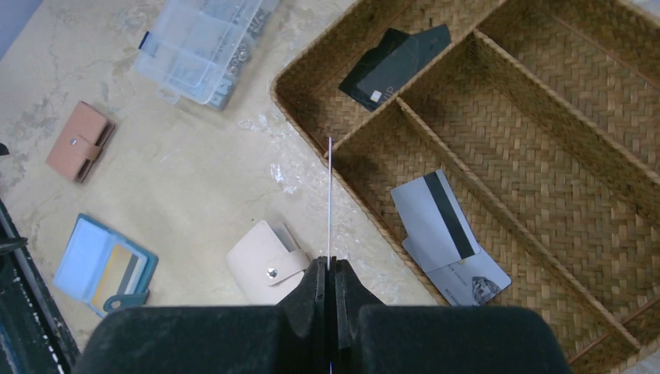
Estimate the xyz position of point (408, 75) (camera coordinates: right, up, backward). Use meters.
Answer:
(0.076, 0.120, -0.353)

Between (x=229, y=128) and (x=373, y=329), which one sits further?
(x=229, y=128)

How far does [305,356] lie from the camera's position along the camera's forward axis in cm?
4.7

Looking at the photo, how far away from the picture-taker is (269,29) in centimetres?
43.3

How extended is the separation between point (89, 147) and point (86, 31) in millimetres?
235

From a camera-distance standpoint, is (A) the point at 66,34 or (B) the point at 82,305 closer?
(B) the point at 82,305

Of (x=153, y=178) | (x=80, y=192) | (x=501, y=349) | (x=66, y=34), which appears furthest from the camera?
(x=66, y=34)

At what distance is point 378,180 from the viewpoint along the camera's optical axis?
0.349 metres

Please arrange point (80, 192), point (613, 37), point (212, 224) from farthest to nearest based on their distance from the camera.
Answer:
1. point (80, 192)
2. point (212, 224)
3. point (613, 37)

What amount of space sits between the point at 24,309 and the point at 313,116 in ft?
1.672

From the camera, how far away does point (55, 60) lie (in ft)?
1.890

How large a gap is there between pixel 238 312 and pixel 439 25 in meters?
0.393

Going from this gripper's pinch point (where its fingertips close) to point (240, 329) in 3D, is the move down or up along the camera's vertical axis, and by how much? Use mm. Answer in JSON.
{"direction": "up", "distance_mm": 23}

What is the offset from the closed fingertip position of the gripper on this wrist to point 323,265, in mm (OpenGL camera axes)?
(-2, 8, 21)

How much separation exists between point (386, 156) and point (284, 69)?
13.5cm

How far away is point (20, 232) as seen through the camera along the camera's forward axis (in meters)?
0.525

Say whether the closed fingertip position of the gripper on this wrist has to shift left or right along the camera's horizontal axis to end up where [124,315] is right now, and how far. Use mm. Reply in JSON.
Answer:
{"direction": "left", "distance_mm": 19}

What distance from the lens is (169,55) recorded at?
16.73 inches

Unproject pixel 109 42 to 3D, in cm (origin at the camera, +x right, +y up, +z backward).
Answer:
(-36.4, 23.8, -53.6)

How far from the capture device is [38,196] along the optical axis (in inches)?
20.70

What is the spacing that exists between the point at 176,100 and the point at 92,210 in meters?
0.216

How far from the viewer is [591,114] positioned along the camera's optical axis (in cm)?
29.5

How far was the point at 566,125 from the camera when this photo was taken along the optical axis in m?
0.270

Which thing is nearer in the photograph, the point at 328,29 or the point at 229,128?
the point at 328,29

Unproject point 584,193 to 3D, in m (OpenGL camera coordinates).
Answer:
(0.213, -0.003, -0.286)

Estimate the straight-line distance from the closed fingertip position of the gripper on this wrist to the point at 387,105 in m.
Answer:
0.192
